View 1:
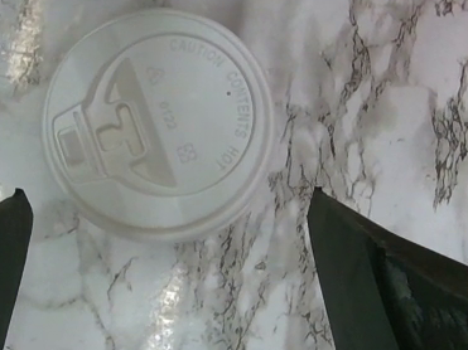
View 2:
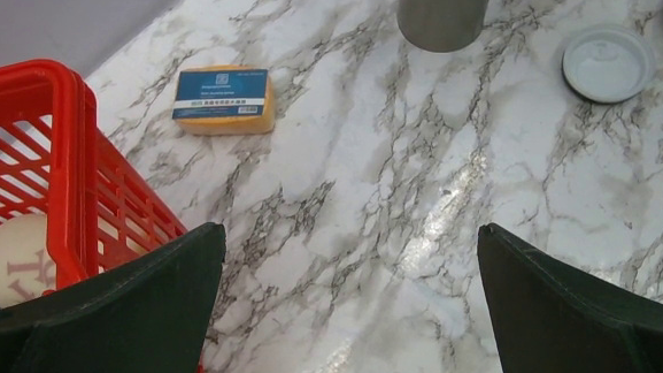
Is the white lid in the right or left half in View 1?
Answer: Left.
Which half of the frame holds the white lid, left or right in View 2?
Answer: Right.
